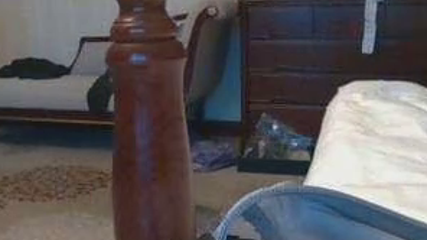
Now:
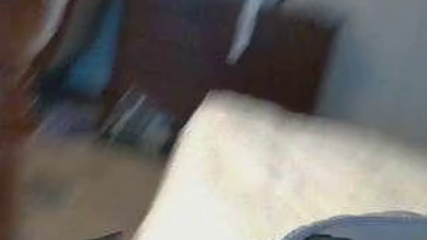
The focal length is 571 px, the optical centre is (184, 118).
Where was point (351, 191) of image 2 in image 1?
out of view
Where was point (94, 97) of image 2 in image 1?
[231, 132]
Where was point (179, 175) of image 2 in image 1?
[327, 139]
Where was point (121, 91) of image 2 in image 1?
[256, 118]
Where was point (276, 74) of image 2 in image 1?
[411, 68]
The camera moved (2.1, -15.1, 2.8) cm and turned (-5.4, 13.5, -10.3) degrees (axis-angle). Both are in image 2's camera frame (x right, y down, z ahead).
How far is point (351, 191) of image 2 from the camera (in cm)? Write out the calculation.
In image 1: out of view, so can't triangulate
Estimated depth ≈ 122.4 cm
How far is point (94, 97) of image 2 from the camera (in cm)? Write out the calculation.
In image 1: (231, 132)
Lens distortion: small
Corrected for the turn = (231, 132) rotated by (5.4, -13.5, 10.3) degrees = (98, 74)
Parallax in y = 74 - 97 = -23 px
Pixels from centre = 74 - 118 = -44 px
Depth = (focal length * move down - pixels from centre * move ahead) / parallax = (571 * (-15.1) - (-44) * 2.8) / (-23) = (-8622.1 - (-123.2)) / (-23) = -8498.9 / (-23) = 369.5 cm
